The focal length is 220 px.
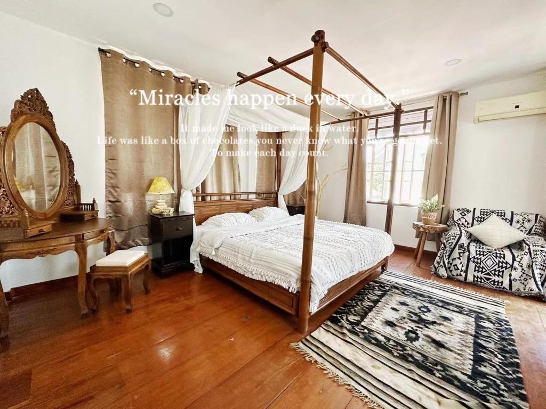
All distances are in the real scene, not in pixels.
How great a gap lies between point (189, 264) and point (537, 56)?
4802 mm

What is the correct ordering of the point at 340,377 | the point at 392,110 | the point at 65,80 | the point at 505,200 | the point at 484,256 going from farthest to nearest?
the point at 392,110
the point at 505,200
the point at 484,256
the point at 65,80
the point at 340,377

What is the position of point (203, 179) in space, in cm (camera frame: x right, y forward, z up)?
(-97, 309, 35)

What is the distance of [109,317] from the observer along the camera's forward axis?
1.88m

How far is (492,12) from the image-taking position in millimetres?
1805

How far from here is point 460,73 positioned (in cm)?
289

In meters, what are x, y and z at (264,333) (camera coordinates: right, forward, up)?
(-0.07, 1.75, -1.02)

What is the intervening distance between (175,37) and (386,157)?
386cm

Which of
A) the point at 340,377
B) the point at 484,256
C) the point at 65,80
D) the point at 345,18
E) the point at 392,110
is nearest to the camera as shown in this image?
the point at 340,377

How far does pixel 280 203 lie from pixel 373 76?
2488mm

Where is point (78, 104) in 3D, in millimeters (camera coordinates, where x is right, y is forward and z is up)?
(-2091, 2361, 1079)

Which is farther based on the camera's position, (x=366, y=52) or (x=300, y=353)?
(x=366, y=52)

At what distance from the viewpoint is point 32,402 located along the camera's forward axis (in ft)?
3.75

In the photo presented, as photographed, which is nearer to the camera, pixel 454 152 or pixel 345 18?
pixel 345 18

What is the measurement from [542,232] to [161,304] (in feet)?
15.1

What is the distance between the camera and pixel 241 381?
1315 mm

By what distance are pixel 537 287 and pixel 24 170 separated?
5106 mm

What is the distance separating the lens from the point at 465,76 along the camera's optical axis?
2961 millimetres

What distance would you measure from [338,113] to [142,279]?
4.50 metres

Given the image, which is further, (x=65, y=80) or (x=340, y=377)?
(x=65, y=80)

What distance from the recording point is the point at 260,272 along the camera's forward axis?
202cm

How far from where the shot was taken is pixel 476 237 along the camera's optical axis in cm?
300

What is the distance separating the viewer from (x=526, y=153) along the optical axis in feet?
9.87
